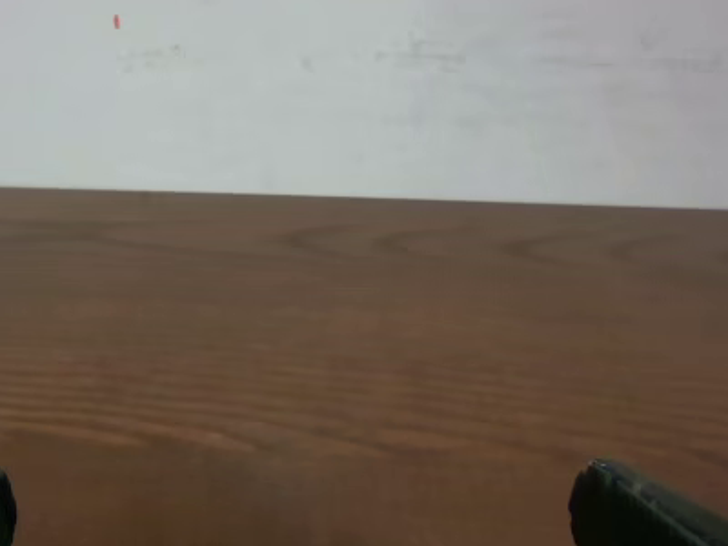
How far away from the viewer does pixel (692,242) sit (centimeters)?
About 57.9 cm from the camera.

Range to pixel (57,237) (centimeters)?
It's roughly 50.3 cm from the lens.

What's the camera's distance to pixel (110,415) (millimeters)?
Pixel (110,415) sits about 323 mm away.

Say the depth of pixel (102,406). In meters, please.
Estimated at 0.328 m.

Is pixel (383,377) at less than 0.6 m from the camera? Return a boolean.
true

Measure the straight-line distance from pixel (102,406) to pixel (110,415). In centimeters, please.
About 0.9 cm.

